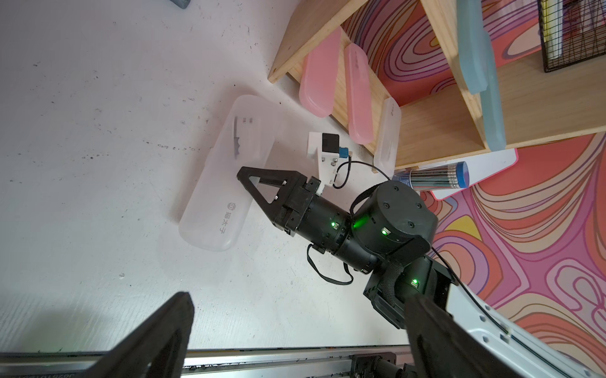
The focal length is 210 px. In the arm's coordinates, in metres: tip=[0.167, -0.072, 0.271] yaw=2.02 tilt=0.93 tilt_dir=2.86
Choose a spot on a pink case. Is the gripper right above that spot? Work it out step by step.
Pink case: at (320, 65)
Spot straight below the gripper: (177, 252)
Gap right in the image ~ 0.195 m
Gap up in the image ~ 0.315 m
Image right, in the arm's axes = (cos(yaw), sin(yaw)) = (cos(2.02), sin(2.02)) = (-0.434, 0.901)
Image up, in the arm's axes = (-sin(yaw), cos(yaw)) = (-0.901, -0.434)
Move = gap right * image right + gap up * image up = 0.195 * (-0.434, 0.901) + 0.315 * (-0.901, -0.434) = (-0.368, 0.039) m
New position = tip + move = (0.167, -0.072) + (-0.368, 0.039) = (-0.201, -0.033) m
Distance to move = sqrt((-0.368)**2 + 0.039**2) = 0.370 m
Lined up (within 0.02 m)? 0.370 >= 0.02, so no
